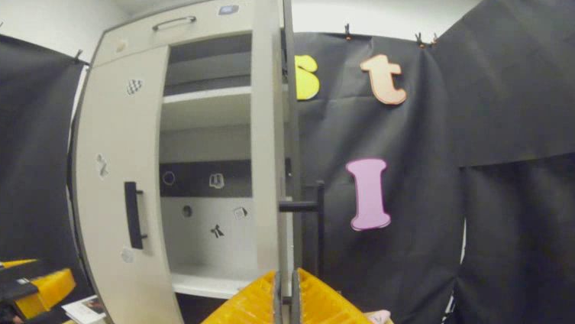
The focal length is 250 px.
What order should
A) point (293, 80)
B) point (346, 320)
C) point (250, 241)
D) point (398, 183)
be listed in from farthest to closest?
point (398, 183), point (250, 241), point (293, 80), point (346, 320)

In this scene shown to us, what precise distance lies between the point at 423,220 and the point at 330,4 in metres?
1.306

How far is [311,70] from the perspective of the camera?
989 mm

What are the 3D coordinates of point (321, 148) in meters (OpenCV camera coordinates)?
(0.131, -0.060, 0.944)

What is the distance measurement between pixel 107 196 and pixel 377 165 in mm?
884

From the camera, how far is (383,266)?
870mm

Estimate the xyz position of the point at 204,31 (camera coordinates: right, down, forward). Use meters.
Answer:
(-0.179, -0.327, 0.443)

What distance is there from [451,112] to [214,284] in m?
1.178

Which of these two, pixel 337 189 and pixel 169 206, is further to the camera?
pixel 337 189

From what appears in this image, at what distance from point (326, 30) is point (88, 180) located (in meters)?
1.184

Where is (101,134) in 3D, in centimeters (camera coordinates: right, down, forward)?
(-41.9, -8.0, 43.2)

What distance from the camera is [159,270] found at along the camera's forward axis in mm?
401

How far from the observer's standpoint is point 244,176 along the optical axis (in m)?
0.711

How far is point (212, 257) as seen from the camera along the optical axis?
698mm

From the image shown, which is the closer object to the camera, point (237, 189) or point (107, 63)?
point (107, 63)

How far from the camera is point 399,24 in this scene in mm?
1011

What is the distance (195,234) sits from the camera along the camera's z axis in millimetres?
712

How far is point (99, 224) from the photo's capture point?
414 mm

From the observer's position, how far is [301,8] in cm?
107.8

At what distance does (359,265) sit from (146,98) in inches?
38.06

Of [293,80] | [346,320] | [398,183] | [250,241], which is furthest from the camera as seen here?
[398,183]

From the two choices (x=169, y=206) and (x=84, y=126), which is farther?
(x=169, y=206)

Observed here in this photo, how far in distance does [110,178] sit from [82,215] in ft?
0.477
